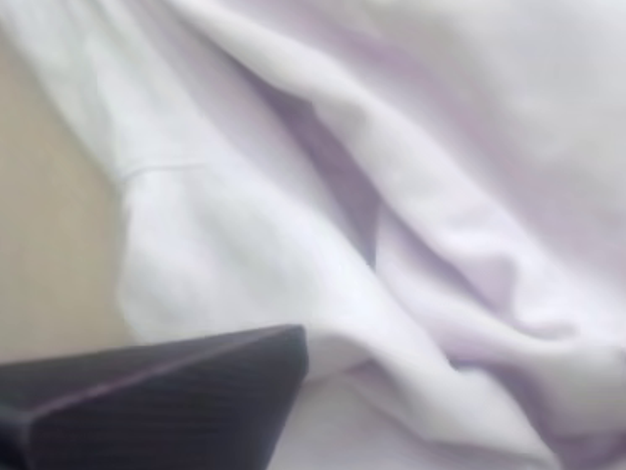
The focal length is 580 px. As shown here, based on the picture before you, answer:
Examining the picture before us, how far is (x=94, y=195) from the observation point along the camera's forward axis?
10.55 inches

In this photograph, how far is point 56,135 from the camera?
0.923 ft

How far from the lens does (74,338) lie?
0.300 meters

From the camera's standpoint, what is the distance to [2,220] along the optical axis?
330 millimetres

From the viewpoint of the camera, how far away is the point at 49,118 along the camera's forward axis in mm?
284

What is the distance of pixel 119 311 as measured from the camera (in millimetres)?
271

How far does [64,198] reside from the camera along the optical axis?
0.284 meters

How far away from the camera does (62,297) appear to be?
0.300m
